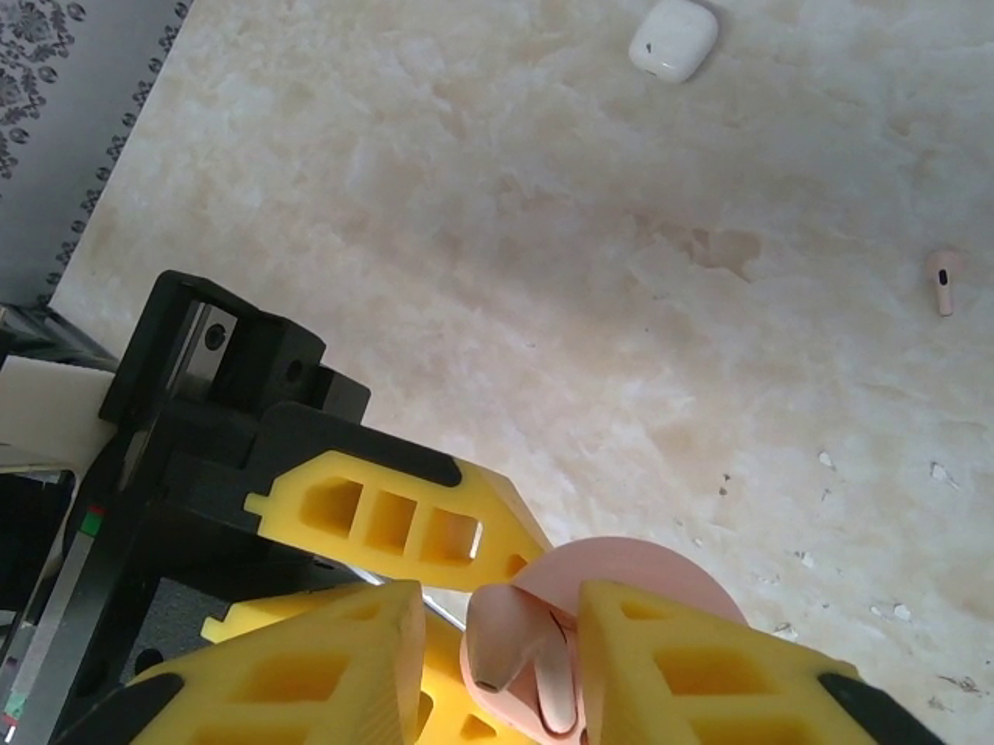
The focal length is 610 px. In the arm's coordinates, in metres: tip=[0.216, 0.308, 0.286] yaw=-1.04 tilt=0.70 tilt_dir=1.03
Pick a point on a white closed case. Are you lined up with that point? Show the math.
White closed case: pixel (676, 38)
Where the gripper would land, going straight down: (505, 607)
Error right in the picture ≈ 0.016 m
Error up in the picture ≈ 0.274 m
Picture right, in the arm's axes = (cos(yaw), sin(yaw)) = (cos(-1.04), sin(-1.04)) = (0.506, -0.862)
Picture up, in the arm's axes = (-sin(yaw), cos(yaw)) = (0.862, 0.506)
Move = error right × picture right + error up × picture up = 0.016 × (0.506, -0.862) + 0.274 × (0.862, 0.506) = (0.244, 0.125) m
Target = tip + move = (0.216, 0.308) + (0.244, 0.125) = (0.460, 0.433) m
Distance to move = √(0.244² + 0.125²) = 0.274 m
Lined up (within 0.02 m)? 0.274 ≥ 0.02, so no
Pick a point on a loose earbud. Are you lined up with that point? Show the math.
Loose earbud: pixel (943, 280)
Where the gripper would land, going straight down: (505, 607)
Error right in the picture ≈ 0.137 m
Error up in the picture ≈ 0.115 m
Picture right, in the arm's axes = (cos(yaw), sin(yaw)) = (cos(-1.04), sin(-1.04)) = (0.506, -0.862)
Picture up, in the arm's axes = (-sin(yaw), cos(yaw)) = (0.862, 0.506)
Move = error right × picture right + error up × picture up = 0.137 × (0.506, -0.862) + 0.115 × (0.862, 0.506) = (0.168, -0.060) m
Target = tip + move = (0.216, 0.308) + (0.168, -0.060) = (0.384, 0.248) m
Distance to move = √(0.168² + (-0.060)²) = 0.178 m
Lined up (within 0.02 m)? 0.178 ≥ 0.02, so no
